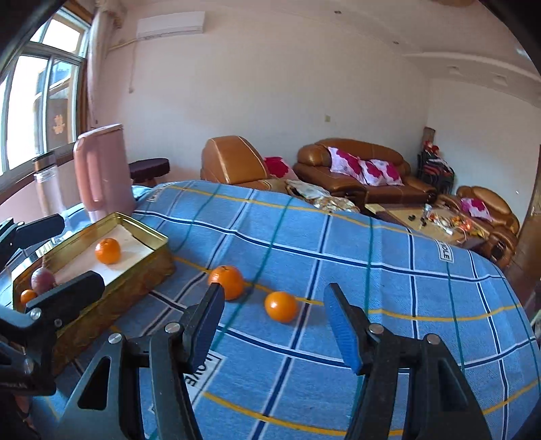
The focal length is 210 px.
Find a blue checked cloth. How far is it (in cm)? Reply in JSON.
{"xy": [277, 381], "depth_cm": 16.2}
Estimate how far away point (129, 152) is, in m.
1.910
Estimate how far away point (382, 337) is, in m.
0.067
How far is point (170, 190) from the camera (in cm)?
42.6
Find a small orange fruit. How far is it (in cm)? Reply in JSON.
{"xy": [228, 277], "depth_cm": 24.2}
